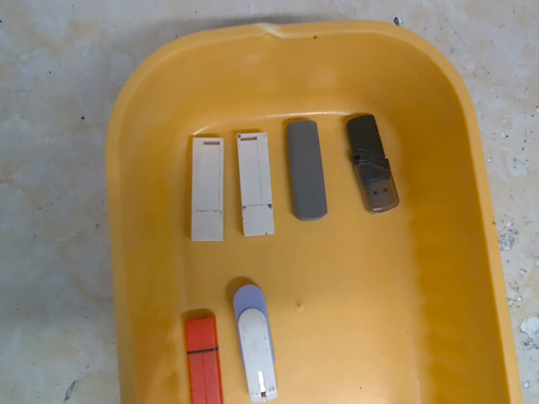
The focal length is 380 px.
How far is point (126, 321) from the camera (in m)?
0.157
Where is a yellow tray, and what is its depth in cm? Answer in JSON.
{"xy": [384, 289], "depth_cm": 22.6}
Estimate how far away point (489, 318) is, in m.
0.172
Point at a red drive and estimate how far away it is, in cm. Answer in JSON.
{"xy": [202, 346], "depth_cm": 21.1}
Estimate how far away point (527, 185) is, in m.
0.241
